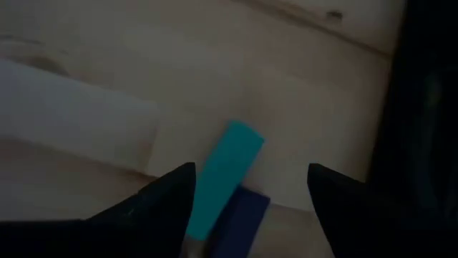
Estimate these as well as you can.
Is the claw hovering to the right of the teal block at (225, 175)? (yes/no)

Yes.

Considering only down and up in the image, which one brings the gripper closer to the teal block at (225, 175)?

down

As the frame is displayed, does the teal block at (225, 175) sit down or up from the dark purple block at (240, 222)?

up

